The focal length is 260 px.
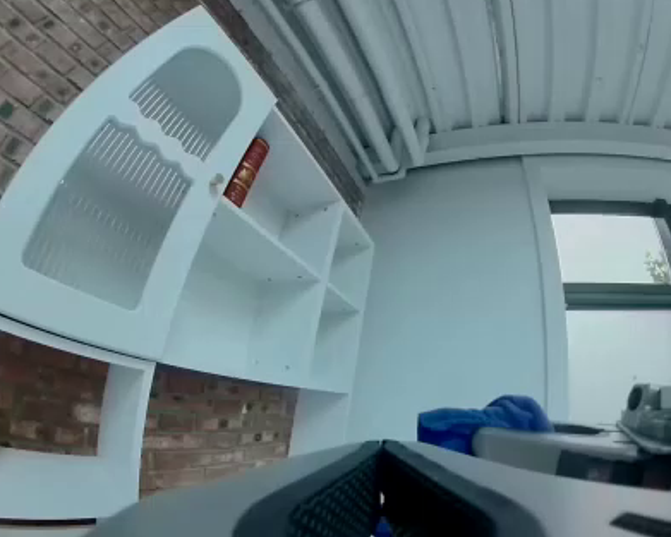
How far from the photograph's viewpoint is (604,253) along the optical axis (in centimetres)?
103.8

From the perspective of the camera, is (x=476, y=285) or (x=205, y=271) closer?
(x=205, y=271)

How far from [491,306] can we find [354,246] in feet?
2.293

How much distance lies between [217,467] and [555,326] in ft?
4.720

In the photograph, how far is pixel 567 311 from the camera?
3.277 feet

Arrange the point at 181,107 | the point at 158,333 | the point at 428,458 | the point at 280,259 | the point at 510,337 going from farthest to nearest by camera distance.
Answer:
the point at 510,337 > the point at 280,259 > the point at 181,107 > the point at 158,333 > the point at 428,458

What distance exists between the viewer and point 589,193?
1.216m

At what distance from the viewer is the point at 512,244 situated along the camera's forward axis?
1155mm

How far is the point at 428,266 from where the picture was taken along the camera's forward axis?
132.2cm

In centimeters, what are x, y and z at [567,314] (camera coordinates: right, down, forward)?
(117.2, 19.5, 99.1)

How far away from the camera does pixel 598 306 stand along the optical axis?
0.924m

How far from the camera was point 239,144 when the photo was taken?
0.540 meters

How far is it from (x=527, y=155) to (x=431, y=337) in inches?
52.37

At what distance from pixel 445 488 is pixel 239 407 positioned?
0.944 meters

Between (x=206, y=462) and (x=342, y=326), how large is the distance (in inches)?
26.99

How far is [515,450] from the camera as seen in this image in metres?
0.106

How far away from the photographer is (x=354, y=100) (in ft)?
3.840

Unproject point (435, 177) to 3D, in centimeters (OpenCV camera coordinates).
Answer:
(63.6, -62.2, 162.7)

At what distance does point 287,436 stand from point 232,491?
3.771ft

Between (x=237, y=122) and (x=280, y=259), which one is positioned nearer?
(x=237, y=122)

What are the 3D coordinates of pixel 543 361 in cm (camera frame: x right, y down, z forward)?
(87.3, 36.9, 83.2)

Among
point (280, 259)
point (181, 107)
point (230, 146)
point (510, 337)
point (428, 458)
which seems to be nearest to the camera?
point (428, 458)

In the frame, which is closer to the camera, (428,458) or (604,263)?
(428,458)
